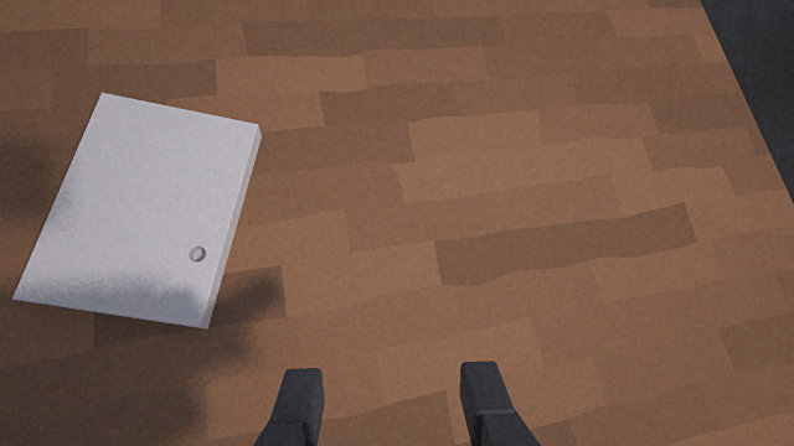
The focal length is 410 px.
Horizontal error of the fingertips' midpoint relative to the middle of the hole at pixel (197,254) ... 0.09 m
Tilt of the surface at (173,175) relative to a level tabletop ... 0°
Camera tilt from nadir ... 19°
